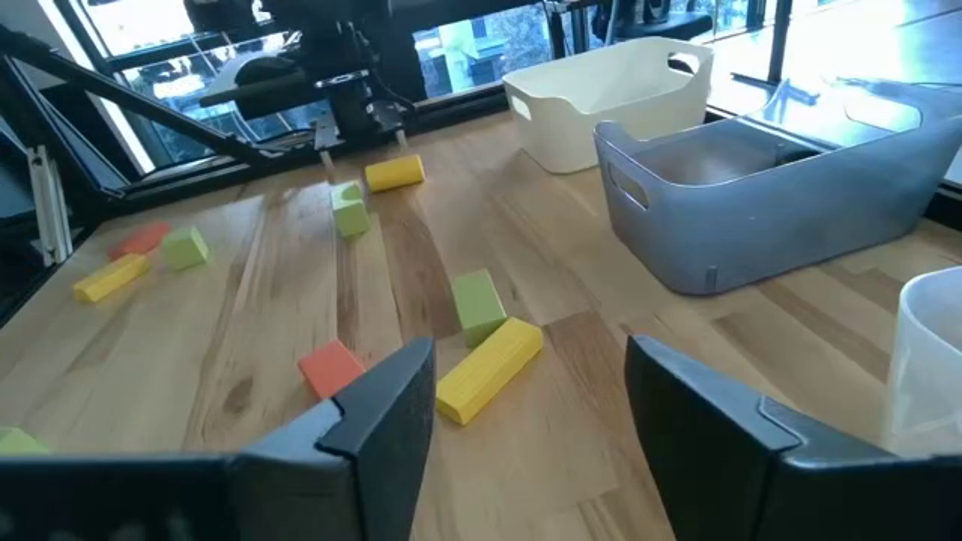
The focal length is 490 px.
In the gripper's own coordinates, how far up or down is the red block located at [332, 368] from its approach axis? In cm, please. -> 10.4 cm down
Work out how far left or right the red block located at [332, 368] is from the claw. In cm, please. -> 10.6 cm to the left
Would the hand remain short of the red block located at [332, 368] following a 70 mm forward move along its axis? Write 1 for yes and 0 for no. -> 1
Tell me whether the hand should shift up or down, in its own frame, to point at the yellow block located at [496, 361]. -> down
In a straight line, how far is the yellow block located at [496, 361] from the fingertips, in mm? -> 175 mm
